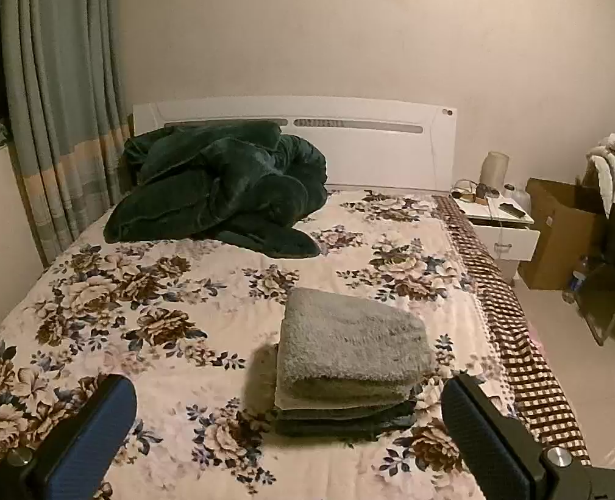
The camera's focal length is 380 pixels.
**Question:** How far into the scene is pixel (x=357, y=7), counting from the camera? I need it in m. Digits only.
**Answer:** 1.56

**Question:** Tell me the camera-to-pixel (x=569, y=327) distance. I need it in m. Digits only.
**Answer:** 1.70

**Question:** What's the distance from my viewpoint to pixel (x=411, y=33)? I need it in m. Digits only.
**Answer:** 1.60

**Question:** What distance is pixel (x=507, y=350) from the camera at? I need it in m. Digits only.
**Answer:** 0.91

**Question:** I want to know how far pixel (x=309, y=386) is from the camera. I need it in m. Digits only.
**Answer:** 0.65

